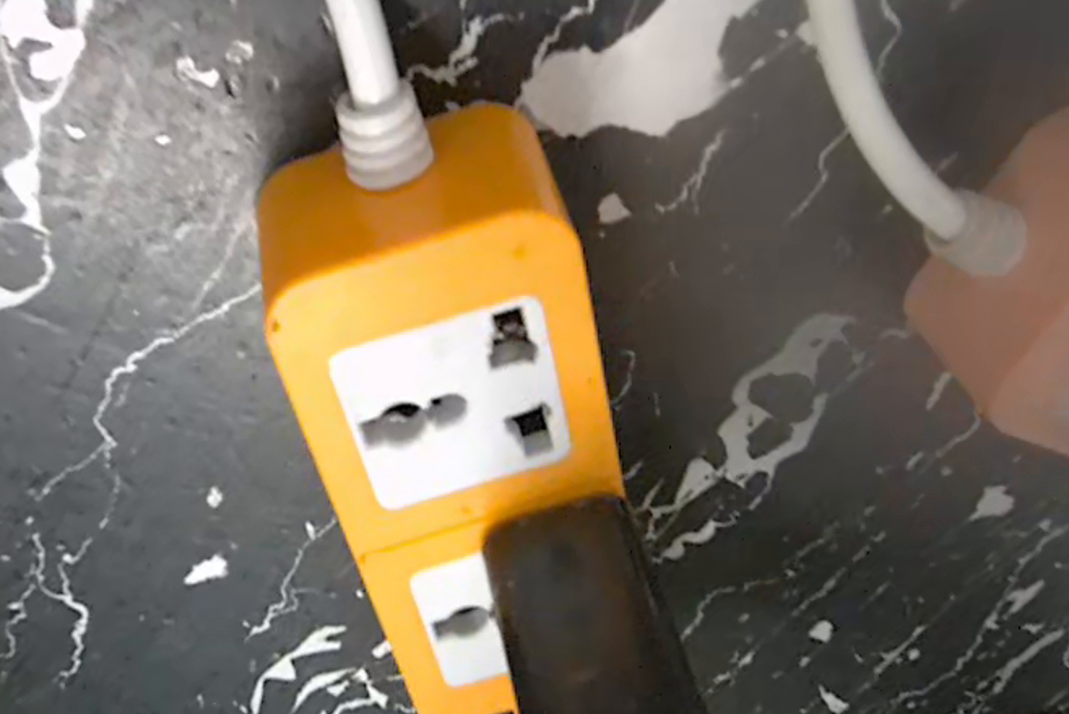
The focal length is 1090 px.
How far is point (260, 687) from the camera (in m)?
0.256
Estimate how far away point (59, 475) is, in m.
0.211
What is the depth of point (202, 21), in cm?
16.6
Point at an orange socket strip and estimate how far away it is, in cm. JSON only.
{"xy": [431, 327], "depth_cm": 16.1}
